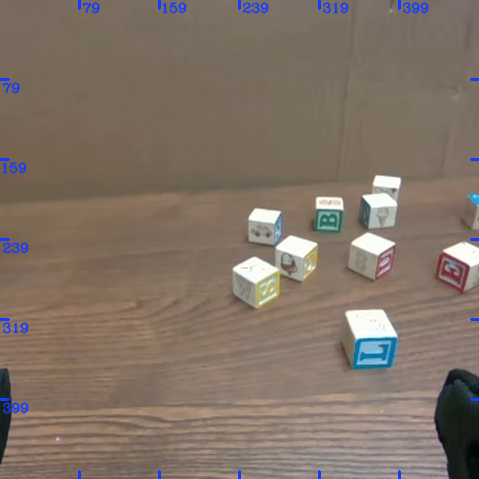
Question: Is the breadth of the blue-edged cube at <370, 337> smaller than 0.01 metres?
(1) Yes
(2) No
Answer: 2

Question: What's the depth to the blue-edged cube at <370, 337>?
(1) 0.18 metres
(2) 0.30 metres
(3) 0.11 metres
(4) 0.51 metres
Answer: 2

